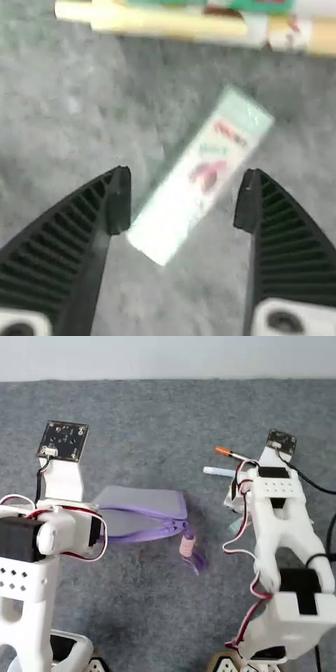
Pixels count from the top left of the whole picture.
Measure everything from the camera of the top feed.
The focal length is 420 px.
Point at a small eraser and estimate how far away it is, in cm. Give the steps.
Position in the image: (232, 132)
Edge pixels: (173, 159), (220, 193)
Size in the image = sqrt((220 - 173)**2 + (193 - 159)**2) = 58 px
True size ~ 1.9 cm
Distance = focal length * true size / size in the image = 420 * 1.9 / 58 = 13.8 cm
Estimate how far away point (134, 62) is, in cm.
13.9
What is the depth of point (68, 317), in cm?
7.7
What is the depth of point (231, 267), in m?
0.153
